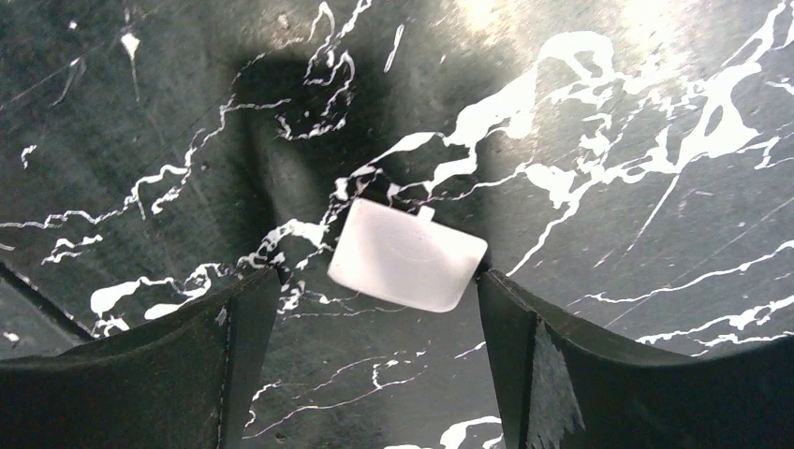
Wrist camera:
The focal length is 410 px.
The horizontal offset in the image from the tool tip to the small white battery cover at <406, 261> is 0.011 m to the right.
